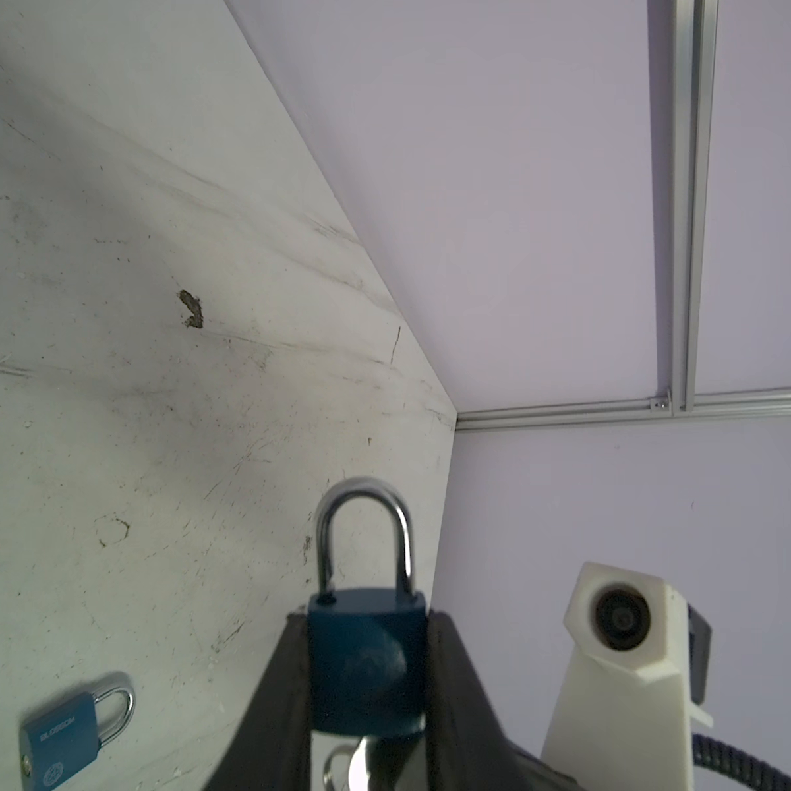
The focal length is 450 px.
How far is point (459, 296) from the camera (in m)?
0.697
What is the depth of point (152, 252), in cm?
34.6
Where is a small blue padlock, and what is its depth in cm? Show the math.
Position in the image: (366, 624)
Edge pixels: (309, 605), (426, 608)
Span in pixels = sqrt((426 - 309)^2 + (608 - 605)^2) = 117 px
Real span ≈ 2.4 cm
Distance from the camera = focal length * real span / span in pixels = 450 * 2.4 / 117 = 9.2 cm
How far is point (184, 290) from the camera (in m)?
0.368
